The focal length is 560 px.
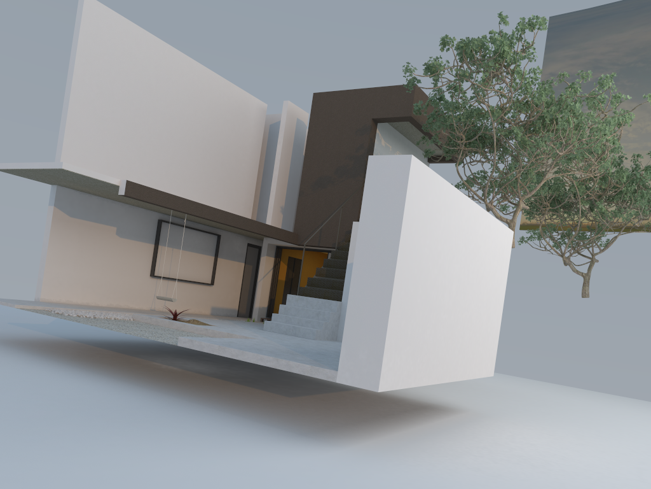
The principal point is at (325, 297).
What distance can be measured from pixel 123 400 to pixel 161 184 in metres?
7.26

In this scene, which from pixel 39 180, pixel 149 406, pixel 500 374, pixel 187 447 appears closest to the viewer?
pixel 187 447

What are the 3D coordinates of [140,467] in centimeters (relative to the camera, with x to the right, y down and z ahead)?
(-140, 129, 427)

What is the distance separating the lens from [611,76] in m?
9.17

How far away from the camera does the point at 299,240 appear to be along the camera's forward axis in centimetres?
1371

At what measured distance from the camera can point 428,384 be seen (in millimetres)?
6641

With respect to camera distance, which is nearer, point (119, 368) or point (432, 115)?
point (119, 368)

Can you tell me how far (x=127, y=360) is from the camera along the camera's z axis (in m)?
9.45

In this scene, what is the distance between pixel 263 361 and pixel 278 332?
3974 millimetres

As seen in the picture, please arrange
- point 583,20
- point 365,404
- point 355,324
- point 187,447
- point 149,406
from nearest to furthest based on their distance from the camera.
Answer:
point 187,447 < point 355,324 < point 149,406 < point 365,404 < point 583,20

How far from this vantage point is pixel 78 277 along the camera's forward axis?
11042 mm

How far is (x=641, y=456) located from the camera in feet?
24.6

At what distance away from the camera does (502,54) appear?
348 inches

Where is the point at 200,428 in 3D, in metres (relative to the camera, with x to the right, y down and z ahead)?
(-1.26, 1.32, 5.68)

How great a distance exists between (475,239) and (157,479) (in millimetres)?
5135

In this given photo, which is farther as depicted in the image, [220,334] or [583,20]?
[583,20]

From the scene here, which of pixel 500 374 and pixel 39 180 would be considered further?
pixel 500 374

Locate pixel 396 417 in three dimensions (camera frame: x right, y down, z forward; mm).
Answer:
(984, 1659, 7788)

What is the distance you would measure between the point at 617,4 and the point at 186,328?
21619 mm

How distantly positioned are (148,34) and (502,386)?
11.4m

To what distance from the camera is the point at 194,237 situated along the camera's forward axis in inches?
532

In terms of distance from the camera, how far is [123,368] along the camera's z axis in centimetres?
859

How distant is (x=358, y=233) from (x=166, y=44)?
8.86m
